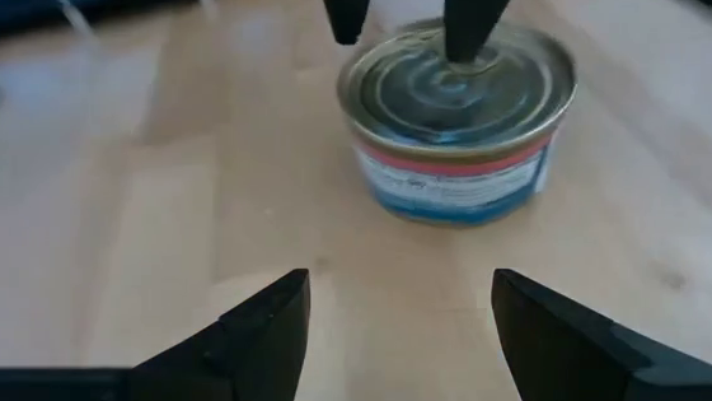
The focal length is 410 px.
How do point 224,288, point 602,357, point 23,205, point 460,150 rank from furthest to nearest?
point 23,205, point 224,288, point 460,150, point 602,357

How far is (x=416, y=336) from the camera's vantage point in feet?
0.539

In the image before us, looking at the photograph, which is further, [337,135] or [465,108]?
[337,135]

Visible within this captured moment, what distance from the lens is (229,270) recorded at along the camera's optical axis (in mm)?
193

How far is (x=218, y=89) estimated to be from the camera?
0.290 m

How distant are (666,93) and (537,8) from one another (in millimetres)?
121

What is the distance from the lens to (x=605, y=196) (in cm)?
20.4

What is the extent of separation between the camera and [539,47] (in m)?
0.171

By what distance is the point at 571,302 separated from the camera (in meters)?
0.083

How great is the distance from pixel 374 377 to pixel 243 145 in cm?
15.9

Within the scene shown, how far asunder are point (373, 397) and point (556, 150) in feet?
0.544

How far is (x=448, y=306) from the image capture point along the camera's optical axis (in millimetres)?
172

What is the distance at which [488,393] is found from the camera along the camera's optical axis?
0.147 m

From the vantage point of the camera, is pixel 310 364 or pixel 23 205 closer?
pixel 310 364

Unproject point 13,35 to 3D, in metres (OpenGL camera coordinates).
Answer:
(-0.301, 0.145, -0.365)

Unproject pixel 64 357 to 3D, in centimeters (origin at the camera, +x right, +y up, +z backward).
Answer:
(-12.2, -6.6, -16.9)

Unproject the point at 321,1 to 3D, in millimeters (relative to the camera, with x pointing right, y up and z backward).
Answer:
(-30, 171, -360)

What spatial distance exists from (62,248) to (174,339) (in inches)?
3.55

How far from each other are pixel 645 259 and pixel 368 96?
0.465 ft

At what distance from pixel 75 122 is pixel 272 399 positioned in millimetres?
282

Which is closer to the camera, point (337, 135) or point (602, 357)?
point (602, 357)

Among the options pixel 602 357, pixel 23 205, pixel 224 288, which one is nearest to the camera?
pixel 602 357

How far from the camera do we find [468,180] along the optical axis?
160mm
